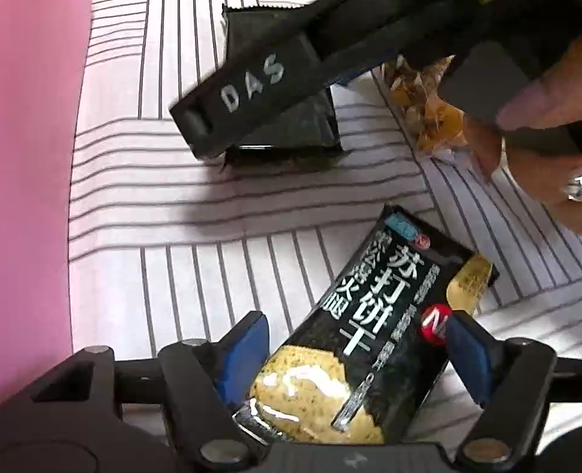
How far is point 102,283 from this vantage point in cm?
17.5

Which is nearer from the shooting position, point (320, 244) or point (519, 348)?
point (519, 348)

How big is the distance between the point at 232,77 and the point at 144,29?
0.19 m

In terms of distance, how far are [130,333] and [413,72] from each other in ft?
0.63

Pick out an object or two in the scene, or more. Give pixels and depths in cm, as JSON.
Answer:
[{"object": "black soda-cracker packet", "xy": [378, 333], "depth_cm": 16.9}, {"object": "striped tablecloth", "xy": [204, 219], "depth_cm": 19.6}]

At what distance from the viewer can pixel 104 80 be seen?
231mm

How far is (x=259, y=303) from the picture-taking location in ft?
0.59

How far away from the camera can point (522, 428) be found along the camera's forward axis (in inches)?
2.50

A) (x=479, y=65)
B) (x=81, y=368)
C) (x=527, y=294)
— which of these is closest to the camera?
(x=81, y=368)

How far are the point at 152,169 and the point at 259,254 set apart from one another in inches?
2.65

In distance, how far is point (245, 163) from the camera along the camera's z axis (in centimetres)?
21.3

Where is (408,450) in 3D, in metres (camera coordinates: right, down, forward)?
(0.017, 0.033, 0.061)

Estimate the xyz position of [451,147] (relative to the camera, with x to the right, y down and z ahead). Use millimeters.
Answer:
(86, -48, 227)

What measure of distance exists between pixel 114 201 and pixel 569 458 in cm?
19.4

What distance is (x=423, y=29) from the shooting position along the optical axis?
9.6cm

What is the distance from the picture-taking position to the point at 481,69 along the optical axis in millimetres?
119

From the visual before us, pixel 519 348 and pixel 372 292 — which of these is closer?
pixel 519 348

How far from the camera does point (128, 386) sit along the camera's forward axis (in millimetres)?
89
